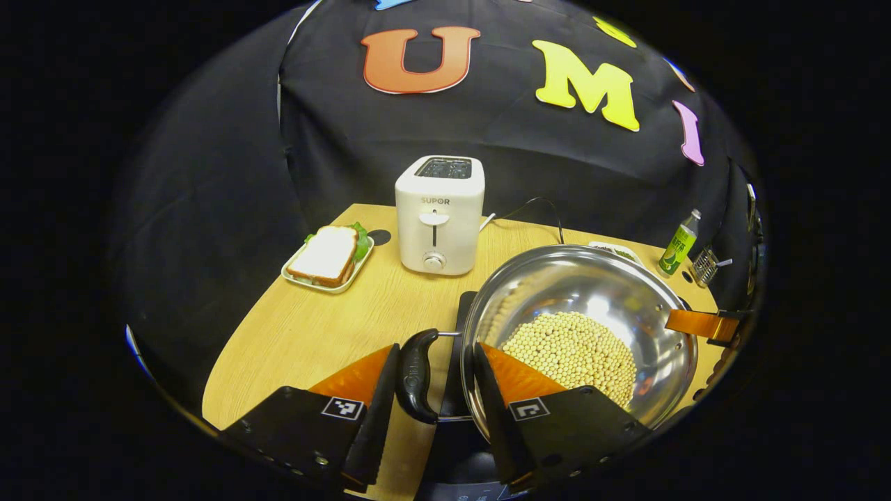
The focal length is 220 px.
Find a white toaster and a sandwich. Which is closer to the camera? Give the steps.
White toaster: pixel (440, 185), depth: about 25.6 cm
Sandwich: pixel (323, 265), depth: about 28.4 cm
Depths: 25.6 < 28.4
Closer: white toaster
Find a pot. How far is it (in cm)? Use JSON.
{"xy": [555, 279], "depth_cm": 22.0}
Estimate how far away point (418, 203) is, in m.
0.256
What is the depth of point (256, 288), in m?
0.461
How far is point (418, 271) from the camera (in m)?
0.332
